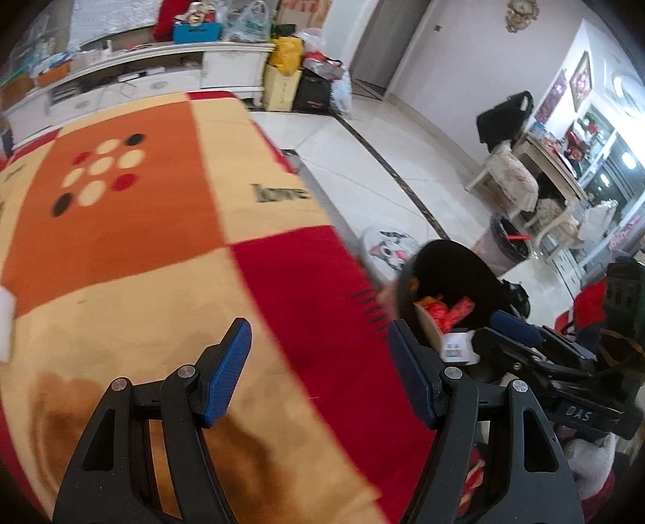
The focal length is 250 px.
Kindly provide the distance between the surface at column 390, row 57 and the surface at column 324, row 412.
Answer:
about 430.1 centimeters
Depth check: is the surface at column 390, row 57 in front of the surface at column 192, row 218 from the camera's point of view?
Answer:
no
Which object, the surface at column 397, row 279 or the surface at column 324, row 412, has more distance to the camera?
Answer:
the surface at column 397, row 279
